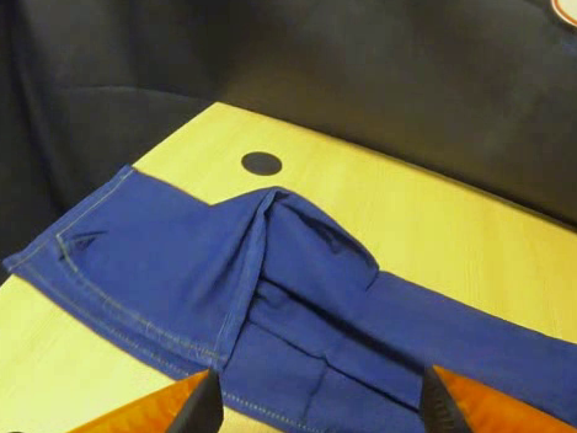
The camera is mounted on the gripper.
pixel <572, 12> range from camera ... 31 cm.
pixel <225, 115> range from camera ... 60 cm.
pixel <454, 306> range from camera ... 34 cm.
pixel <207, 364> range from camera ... 28 cm.
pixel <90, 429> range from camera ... 9 cm.
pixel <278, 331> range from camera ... 30 cm.
